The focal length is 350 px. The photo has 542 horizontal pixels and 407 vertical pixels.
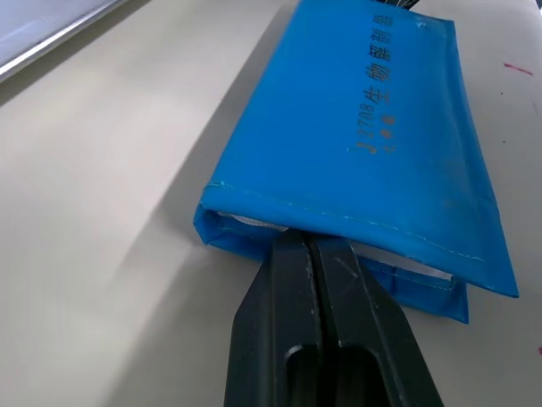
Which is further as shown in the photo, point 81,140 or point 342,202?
point 81,140

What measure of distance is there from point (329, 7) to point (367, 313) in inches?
6.63

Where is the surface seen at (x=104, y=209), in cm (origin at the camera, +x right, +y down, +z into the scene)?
(-5.2, 0.2, 10.9)

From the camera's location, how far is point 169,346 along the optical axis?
0.090 metres

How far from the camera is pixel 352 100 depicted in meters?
0.126

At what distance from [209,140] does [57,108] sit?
2.28 inches

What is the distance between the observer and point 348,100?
12.6cm

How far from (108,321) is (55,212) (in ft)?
0.129

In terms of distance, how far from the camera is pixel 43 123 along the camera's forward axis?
0.124 m

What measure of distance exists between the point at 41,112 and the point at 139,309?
86 millimetres

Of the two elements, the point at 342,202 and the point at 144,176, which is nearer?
the point at 342,202

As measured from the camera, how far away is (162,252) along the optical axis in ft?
0.343

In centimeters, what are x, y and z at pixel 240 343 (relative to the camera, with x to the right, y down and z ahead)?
(-0.5, 2.5, 6.2)

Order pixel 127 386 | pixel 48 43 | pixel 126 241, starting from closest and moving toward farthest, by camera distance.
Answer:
1. pixel 127 386
2. pixel 126 241
3. pixel 48 43

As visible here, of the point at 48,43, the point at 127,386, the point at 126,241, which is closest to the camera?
the point at 127,386

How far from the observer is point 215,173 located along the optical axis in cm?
9.4

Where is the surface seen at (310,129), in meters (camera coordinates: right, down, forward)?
(0.013, -0.024, 0.112)

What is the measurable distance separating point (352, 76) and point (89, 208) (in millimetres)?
106

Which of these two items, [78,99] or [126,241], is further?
[78,99]

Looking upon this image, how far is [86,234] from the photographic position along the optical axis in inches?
4.06

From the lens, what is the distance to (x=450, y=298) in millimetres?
106

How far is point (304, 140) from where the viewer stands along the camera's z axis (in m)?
0.107

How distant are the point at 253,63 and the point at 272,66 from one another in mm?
39
